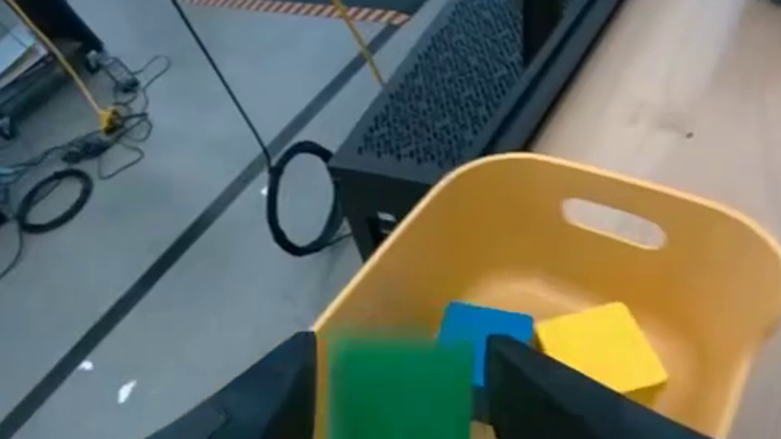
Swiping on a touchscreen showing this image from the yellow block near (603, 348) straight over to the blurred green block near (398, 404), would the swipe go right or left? left
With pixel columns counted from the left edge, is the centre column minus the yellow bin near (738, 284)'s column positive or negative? negative
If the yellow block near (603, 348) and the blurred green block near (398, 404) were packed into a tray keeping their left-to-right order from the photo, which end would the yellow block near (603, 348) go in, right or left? right
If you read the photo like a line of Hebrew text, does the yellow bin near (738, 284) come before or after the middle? before
